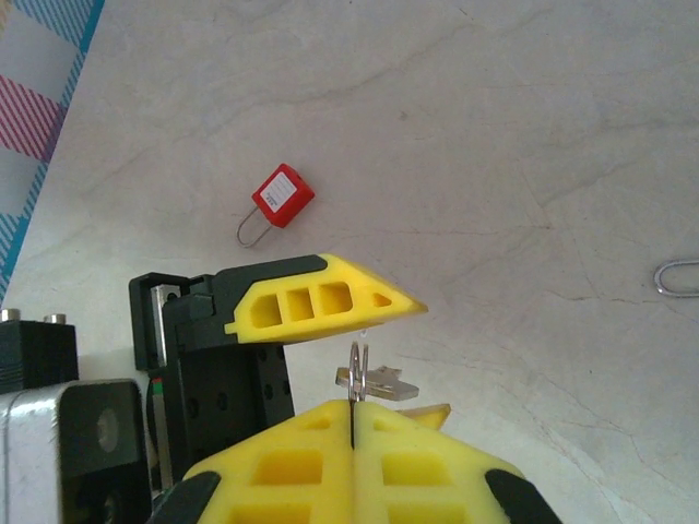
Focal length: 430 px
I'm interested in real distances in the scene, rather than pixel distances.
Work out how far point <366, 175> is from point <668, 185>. Approx. 218 millimeters.
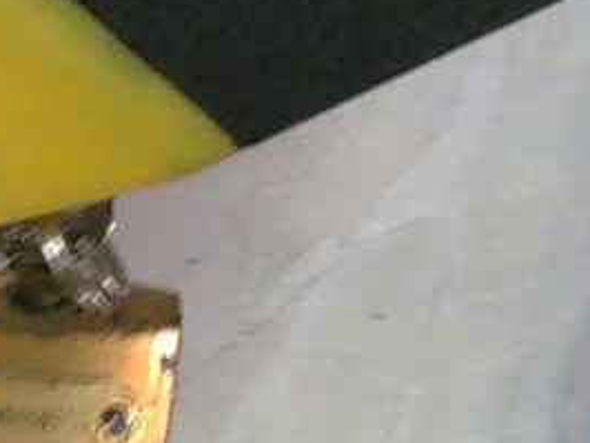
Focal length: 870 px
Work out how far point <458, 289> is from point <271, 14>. Approx. 239 millimeters.
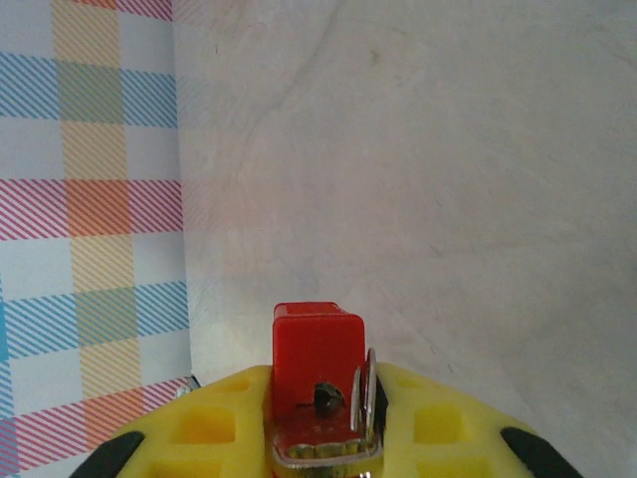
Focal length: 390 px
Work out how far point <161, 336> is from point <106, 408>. Approx. 140 millimeters.
